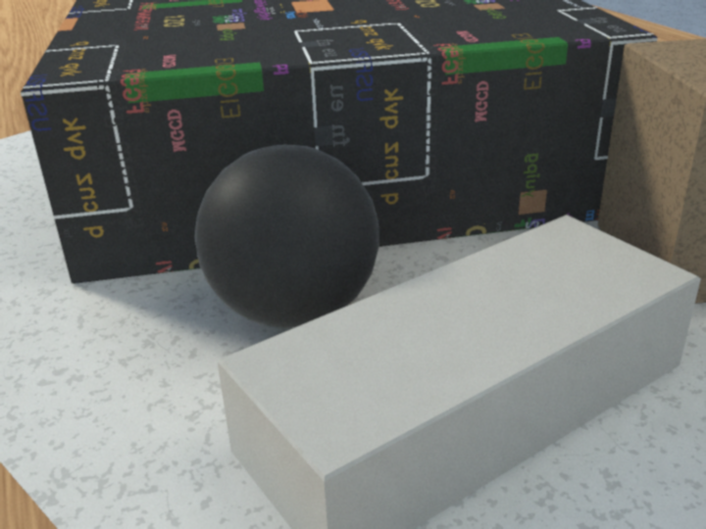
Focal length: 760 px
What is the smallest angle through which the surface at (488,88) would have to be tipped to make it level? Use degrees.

90

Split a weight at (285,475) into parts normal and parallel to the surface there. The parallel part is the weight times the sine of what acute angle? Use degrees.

90

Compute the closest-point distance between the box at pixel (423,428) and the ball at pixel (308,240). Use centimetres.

2.0

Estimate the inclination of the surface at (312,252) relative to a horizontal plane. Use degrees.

75

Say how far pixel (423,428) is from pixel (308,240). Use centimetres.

8.2

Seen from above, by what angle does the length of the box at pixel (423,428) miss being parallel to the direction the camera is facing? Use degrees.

56

